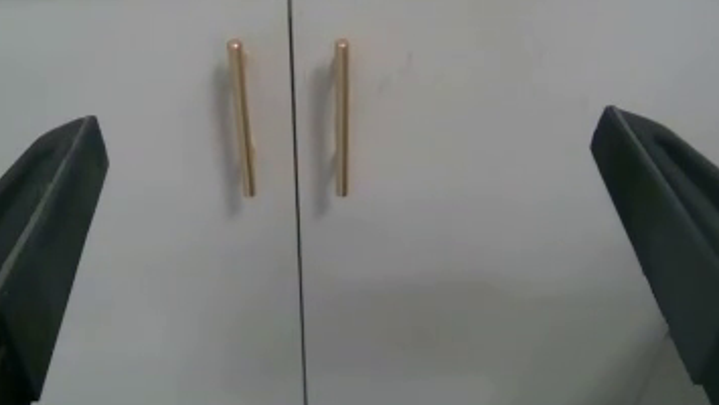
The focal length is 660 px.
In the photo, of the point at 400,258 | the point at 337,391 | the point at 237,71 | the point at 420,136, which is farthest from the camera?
the point at 337,391

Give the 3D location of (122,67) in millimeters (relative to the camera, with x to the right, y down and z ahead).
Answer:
(-187, -106, 501)

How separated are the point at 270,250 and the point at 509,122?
0.252 metres

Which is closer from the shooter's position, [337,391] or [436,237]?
[436,237]

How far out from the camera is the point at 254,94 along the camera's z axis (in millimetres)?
525

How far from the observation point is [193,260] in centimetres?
64.3

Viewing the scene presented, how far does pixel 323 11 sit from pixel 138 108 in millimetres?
173

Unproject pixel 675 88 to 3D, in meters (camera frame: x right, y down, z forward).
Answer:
(0.252, -0.093, 0.549)

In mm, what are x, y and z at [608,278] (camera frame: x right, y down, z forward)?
(248, 75, 693)

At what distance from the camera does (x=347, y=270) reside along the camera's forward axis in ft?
2.177

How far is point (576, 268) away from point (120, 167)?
1.474 feet

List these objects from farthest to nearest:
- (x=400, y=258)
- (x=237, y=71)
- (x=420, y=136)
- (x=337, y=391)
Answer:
1. (x=337, y=391)
2. (x=400, y=258)
3. (x=420, y=136)
4. (x=237, y=71)

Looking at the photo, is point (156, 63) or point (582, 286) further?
point (582, 286)

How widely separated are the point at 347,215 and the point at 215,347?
0.783 ft

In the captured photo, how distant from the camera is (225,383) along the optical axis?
2.549ft

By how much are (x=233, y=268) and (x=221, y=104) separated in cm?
19.1

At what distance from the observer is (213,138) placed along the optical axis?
0.551 meters

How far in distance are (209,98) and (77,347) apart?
365 millimetres

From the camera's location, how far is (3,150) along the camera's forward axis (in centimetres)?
54.4

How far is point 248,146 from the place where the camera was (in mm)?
526

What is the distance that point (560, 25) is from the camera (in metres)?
0.503

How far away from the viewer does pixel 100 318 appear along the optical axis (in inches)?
27.17

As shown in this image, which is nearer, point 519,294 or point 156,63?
point 156,63
